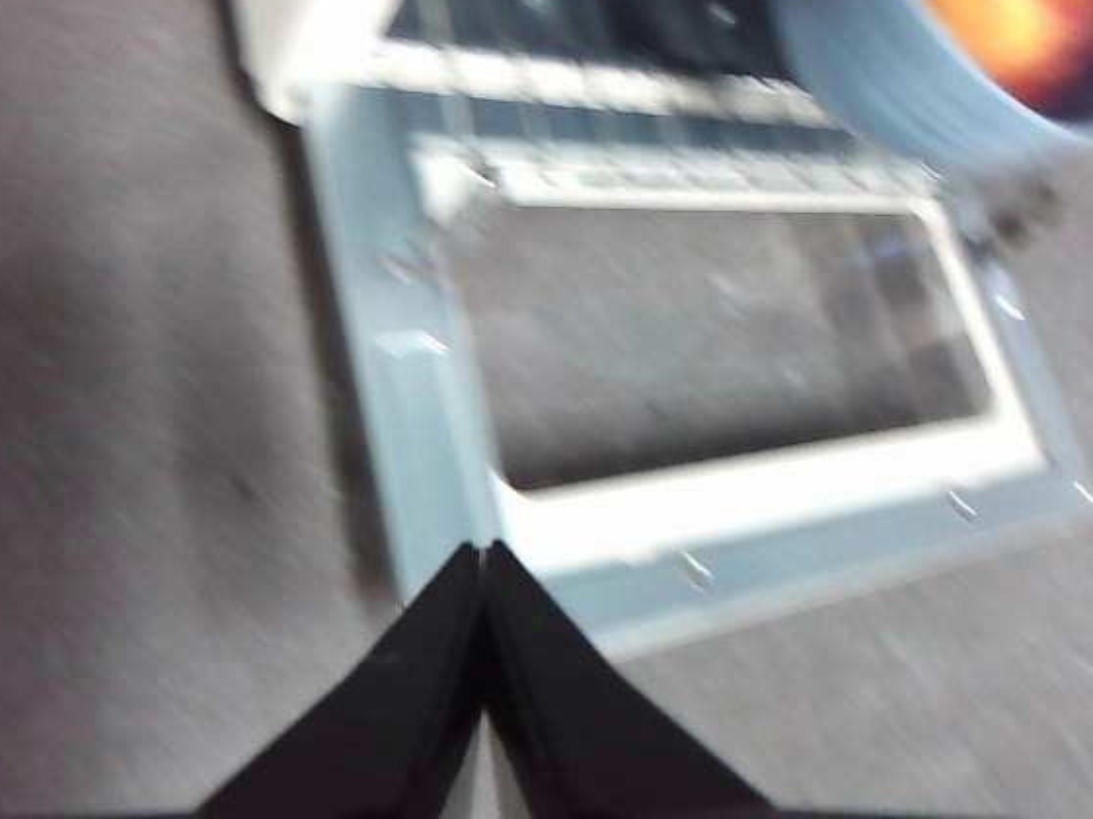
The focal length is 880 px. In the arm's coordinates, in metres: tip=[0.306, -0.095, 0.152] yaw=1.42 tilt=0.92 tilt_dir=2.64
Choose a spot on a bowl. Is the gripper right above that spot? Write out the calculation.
Bowl: at (860, 41)
Spot straight below the gripper: (277, 688)
Gap right in the image ≈ 0.143 m
Gap up in the image ≈ 0.190 m
Image right, in the arm's axes = (cos(yaw), sin(yaw)) = (cos(1.42), sin(1.42)) = (0.150, 0.989)
Image up, in the arm's axes = (-sin(yaw), cos(yaw)) = (-0.989, 0.150)
Move = gap right × image right + gap up × image up = 0.143 × (0.150, 0.989) + 0.190 × (-0.989, 0.150) = (-0.166, 0.170) m
Target = tip + move = (0.306, -0.095) + (-0.166, 0.170) = (0.140, 0.075) m
Distance to move = √((-0.166)² + 0.170²) = 0.238 m
Lined up (within 0.02 m)? 0.238 ≥ 0.02, so no
